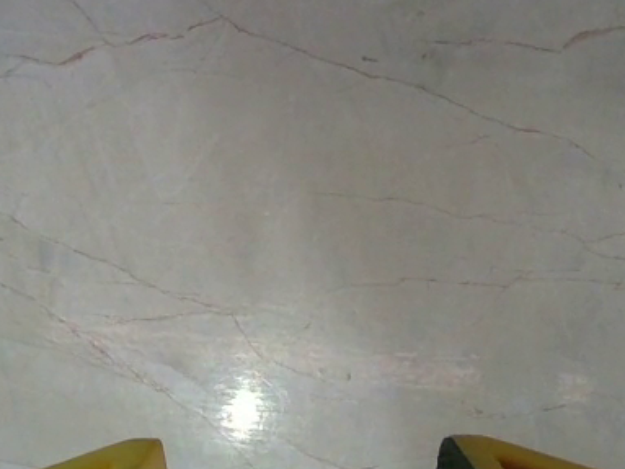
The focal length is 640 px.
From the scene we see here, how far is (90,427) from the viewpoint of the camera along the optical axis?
217 mm

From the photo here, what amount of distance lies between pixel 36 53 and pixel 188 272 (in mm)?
79

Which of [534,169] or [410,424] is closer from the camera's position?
[534,169]

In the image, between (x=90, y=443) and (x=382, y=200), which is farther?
(x=90, y=443)

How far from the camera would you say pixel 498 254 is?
178 millimetres

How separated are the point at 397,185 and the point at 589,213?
0.051 m

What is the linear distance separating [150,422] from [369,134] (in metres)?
0.119

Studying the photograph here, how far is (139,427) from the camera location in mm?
213

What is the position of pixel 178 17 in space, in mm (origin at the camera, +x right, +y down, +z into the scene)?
(-37, -61, 177)

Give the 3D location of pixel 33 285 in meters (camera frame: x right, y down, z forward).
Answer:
(-0.092, 0.017, 0.207)

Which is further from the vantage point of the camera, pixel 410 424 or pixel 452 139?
pixel 410 424

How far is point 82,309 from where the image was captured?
0.206 metres

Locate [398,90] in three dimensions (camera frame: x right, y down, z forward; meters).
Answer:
(0.023, -0.038, 0.172)

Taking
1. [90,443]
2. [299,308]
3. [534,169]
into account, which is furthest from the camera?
[90,443]

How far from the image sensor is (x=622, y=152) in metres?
0.165

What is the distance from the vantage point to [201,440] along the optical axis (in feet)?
0.689

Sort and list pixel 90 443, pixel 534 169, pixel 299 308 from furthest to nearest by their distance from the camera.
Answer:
pixel 90 443, pixel 299 308, pixel 534 169

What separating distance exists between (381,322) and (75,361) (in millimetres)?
103

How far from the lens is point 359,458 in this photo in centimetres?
20.1

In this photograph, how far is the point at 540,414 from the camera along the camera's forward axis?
18.7cm

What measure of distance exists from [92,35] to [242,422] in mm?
127

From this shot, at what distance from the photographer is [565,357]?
0.594 ft

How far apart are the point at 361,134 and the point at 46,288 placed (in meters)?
0.114
